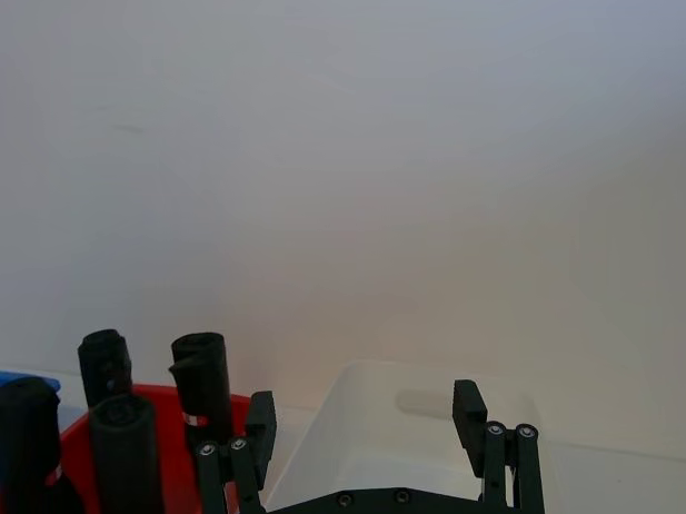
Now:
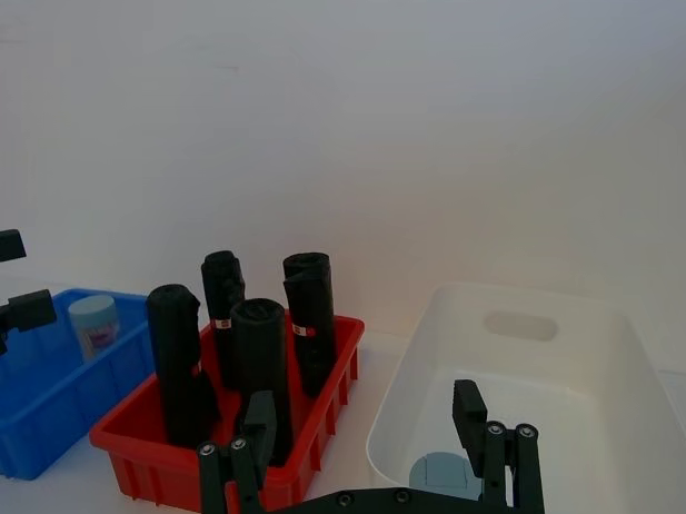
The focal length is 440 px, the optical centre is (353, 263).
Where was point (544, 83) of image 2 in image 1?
[448, 163]
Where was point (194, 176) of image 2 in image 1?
[92, 239]
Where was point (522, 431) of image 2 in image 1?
on the gripper
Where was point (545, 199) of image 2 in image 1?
[454, 274]
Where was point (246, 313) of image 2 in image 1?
[107, 416]
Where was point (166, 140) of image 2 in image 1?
[62, 200]
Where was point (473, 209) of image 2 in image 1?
[384, 282]
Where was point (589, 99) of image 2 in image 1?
[491, 180]
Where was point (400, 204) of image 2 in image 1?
[311, 275]
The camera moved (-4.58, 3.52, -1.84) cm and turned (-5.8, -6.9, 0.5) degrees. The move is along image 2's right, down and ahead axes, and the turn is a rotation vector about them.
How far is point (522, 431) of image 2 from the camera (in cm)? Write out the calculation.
In image 1: it moves with the camera, so can't triangulate
Depth ≈ 13.9 cm
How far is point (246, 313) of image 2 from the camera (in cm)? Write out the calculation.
In image 1: (107, 416)
Lens distortion: small
Corrected for the turn = (107, 416) rotated by (5.8, 6.9, -0.5) degrees = (179, 362)
Disparity in x = 179 - 246 = -67 px
Pixels from centre = 179 - 353 = -174 px
Depth = (focal length · move right - pixels from centre · move ahead) / disparity = (440 · (-4.58) - (-174) · (-1.84)) / (-67) = (-2015.2 - 320.16) / (-67) = -2335.36 / (-67) = 34.9 cm
